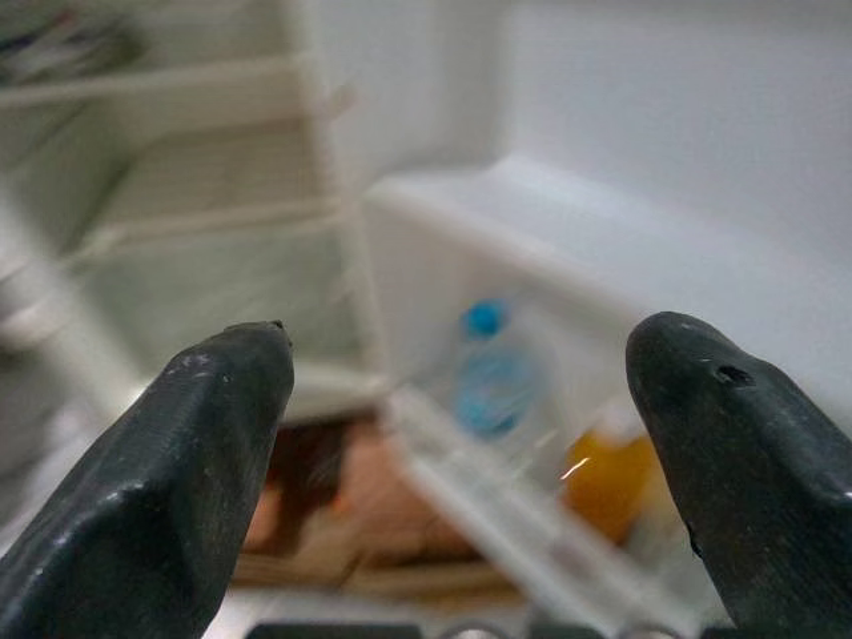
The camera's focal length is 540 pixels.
Panning which way, right or left, would carry the orange juice bottle at (610, 465) out of view before it ever reaches the centre?
Left.
If a gradient fades the image to black at its bottom edge, which of the bright blue cap at (483, 320) or the orange juice bottle at (610, 465) would be dimmed more?
The orange juice bottle.
